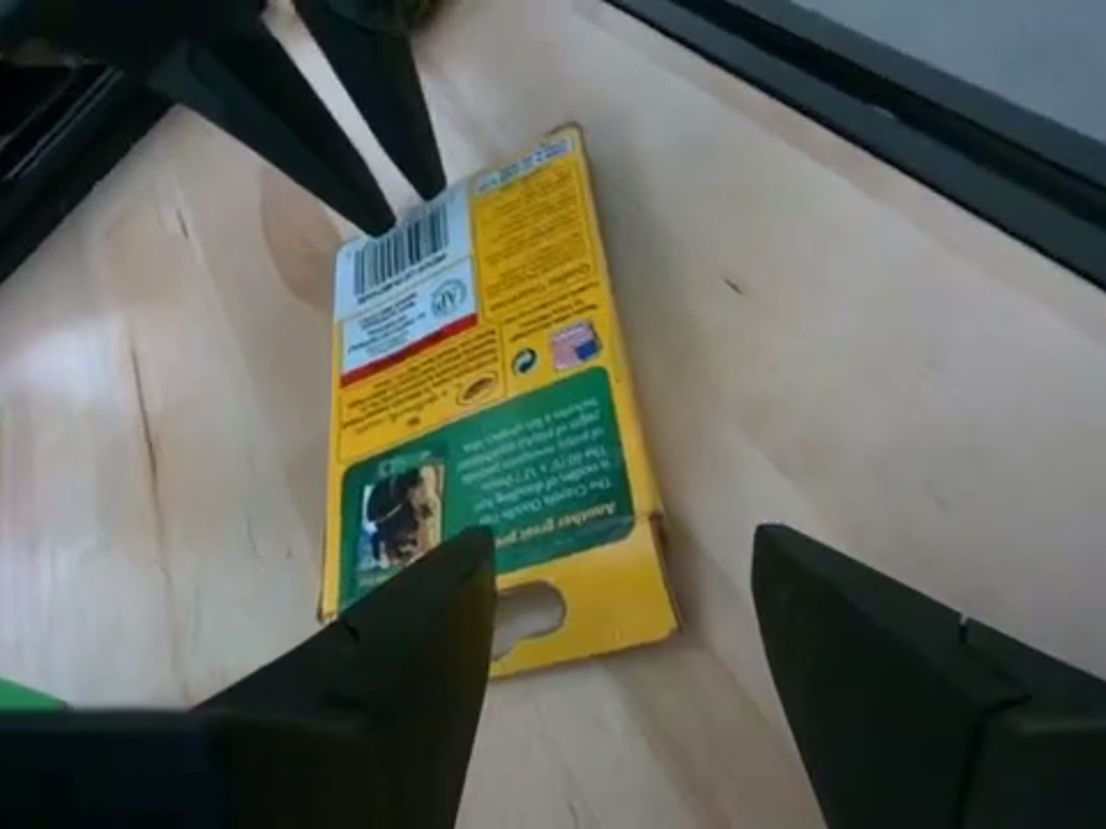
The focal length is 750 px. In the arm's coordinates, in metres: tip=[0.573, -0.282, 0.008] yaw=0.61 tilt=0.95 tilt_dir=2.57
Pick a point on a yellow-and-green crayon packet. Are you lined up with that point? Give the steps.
Yellow-and-green crayon packet: pixel (487, 392)
Where the gripper would land if it went straight down: (665, 577)
Offset right in the image ~ -0.033 m
Offset up in the image ~ 0.043 m
Image right, in the arm's axes = (cos(yaw), sin(yaw)) = (cos(0.61), sin(0.61)) = (0.820, 0.573)
Image up, in the arm's axes = (-sin(yaw), cos(yaw)) = (-0.573, 0.820)
Move = offset right * image right + offset up * image up = -0.033 * (0.820, 0.573) + 0.043 * (-0.573, 0.820) = (-0.052, 0.016) m
Target = tip + move = (0.573, -0.282) + (-0.052, 0.016) = (0.521, -0.266) m
Distance to move = sqrt((-0.052)**2 + 0.016**2) = 0.054 m
Lined up (within 0.02 m)? 0.054 >= 0.02, so no
